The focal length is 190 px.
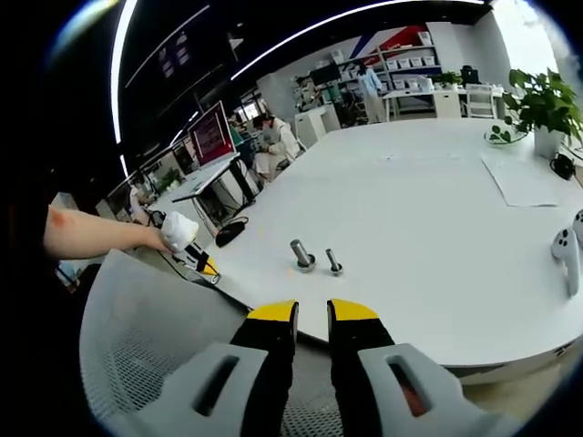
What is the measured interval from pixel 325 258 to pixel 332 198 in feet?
0.694

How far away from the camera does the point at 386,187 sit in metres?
0.481

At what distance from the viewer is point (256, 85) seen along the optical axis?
491.8cm

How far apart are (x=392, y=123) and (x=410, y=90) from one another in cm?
229.0

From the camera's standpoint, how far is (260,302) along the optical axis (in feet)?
1.095

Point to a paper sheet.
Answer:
[528, 182]

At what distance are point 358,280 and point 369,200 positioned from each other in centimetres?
23.0

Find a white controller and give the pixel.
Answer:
(570, 250)

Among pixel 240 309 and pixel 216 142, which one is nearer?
pixel 240 309

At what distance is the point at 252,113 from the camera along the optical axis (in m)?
5.285

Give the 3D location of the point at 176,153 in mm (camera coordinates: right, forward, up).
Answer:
(-3736, 4403, 1793)

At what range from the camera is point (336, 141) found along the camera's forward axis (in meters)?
1.007

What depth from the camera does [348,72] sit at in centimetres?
429.7

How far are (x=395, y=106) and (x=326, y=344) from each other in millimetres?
5412

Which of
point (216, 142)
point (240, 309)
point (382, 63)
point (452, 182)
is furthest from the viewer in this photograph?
point (382, 63)

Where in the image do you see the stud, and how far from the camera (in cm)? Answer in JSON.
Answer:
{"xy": [300, 253], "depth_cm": 33.7}

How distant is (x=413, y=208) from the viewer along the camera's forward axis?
37.9 centimetres

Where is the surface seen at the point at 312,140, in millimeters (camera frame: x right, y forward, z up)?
(137, 3645, 1501)

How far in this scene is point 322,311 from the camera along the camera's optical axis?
276 millimetres

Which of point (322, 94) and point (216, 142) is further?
point (322, 94)

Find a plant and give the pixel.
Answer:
(537,105)
